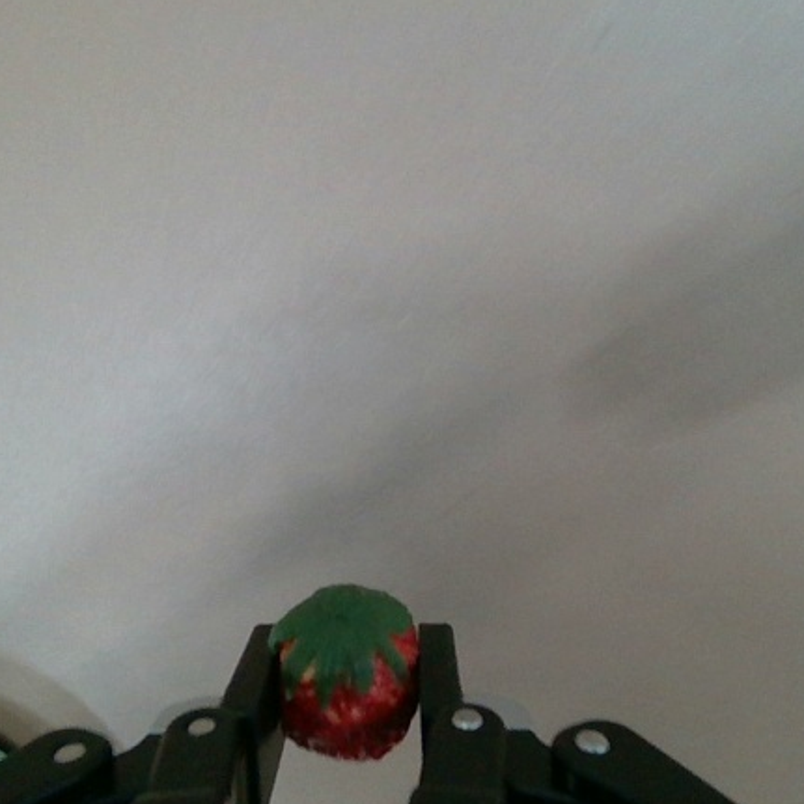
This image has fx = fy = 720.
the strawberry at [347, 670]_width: 1 in
